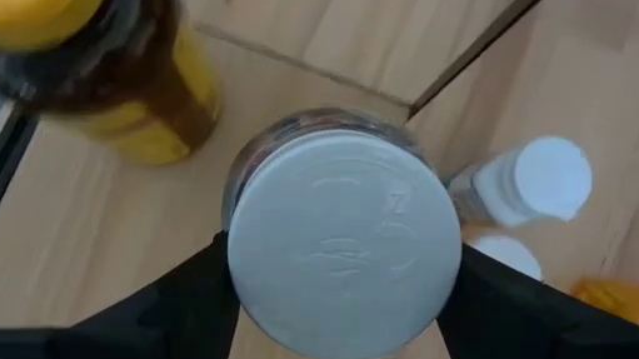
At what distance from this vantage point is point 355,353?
8.6cm

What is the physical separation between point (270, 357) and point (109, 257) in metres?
0.103

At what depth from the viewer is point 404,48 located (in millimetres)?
294

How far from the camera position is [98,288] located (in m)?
0.212

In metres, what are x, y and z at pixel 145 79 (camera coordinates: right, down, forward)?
(-0.058, -0.033, 0.132)

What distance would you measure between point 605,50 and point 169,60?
1.039 feet

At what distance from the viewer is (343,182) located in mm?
81

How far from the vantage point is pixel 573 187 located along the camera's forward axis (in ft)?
0.655

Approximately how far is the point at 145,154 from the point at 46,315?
0.107m

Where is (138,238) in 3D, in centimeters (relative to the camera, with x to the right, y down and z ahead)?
(-10.0, 3.2, 21.8)

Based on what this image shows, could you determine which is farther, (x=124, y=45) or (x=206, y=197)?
(x=206, y=197)

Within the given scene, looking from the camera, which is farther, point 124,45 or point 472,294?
point 124,45

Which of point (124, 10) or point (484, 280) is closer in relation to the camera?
point (484, 280)

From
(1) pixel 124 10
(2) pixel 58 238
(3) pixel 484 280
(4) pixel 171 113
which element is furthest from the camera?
(2) pixel 58 238

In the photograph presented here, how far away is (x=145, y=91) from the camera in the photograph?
0.136m

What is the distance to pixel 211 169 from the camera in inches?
8.88

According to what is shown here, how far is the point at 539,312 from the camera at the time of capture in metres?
0.066

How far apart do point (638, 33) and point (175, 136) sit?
13.40 inches

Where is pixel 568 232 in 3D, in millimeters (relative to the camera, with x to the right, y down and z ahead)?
(172, 37, 285)

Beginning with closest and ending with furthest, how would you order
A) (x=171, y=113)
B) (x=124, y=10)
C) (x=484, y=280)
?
1. (x=484, y=280)
2. (x=124, y=10)
3. (x=171, y=113)

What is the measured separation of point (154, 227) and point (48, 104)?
108 mm

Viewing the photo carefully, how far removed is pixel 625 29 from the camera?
1.017 feet

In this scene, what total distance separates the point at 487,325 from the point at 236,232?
52 mm
